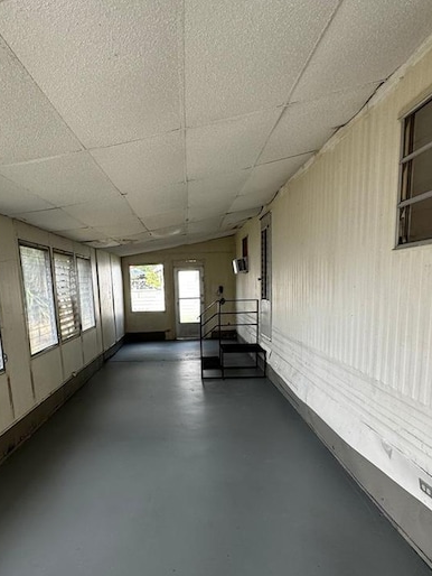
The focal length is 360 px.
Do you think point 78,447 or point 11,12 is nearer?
point 11,12

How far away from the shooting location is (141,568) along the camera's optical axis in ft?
5.70

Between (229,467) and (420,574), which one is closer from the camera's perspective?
(420,574)

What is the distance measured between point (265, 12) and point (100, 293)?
622 centimetres

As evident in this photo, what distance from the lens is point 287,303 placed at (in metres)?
4.83

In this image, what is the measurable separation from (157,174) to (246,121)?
1011 mm

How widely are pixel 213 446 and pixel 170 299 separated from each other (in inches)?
254

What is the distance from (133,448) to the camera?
10.7ft

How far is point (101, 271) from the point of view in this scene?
7389 mm

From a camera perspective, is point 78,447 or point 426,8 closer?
point 426,8

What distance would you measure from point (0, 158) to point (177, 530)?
2.56 meters

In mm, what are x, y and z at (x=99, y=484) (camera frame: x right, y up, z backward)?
(-949, -1593, -2594)

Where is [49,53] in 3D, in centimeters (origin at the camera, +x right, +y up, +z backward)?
(-64, 85, -145)

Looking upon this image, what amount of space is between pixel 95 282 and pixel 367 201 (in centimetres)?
539

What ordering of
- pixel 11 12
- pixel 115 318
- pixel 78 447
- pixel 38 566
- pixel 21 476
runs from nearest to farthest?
1. pixel 11 12
2. pixel 38 566
3. pixel 21 476
4. pixel 78 447
5. pixel 115 318

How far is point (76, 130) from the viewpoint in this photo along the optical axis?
6.94 ft

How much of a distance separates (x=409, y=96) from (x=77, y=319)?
16.3ft

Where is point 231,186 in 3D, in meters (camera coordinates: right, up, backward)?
(0.13, 1.08, -4.37)

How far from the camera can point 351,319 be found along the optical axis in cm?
289

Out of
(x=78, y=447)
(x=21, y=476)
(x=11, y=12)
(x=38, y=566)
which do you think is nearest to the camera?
(x=11, y=12)

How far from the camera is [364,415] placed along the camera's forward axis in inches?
103

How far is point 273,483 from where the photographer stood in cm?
267

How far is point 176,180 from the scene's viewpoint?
11.9ft
